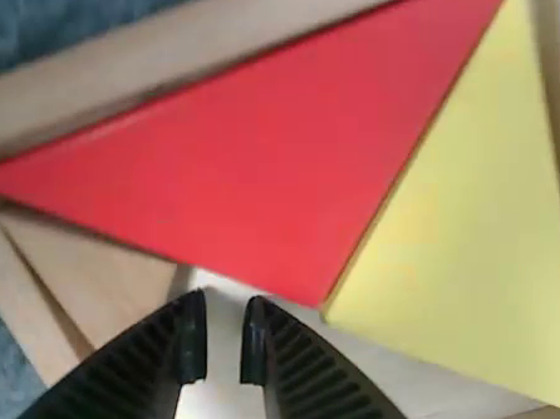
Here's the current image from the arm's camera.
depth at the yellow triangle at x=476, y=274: 114 mm.
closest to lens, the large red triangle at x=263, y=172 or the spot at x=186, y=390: The large red triangle at x=263, y=172.
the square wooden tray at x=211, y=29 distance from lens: 95 mm.
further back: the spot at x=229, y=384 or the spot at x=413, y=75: The spot at x=229, y=384.
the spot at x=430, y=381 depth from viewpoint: 134 mm.
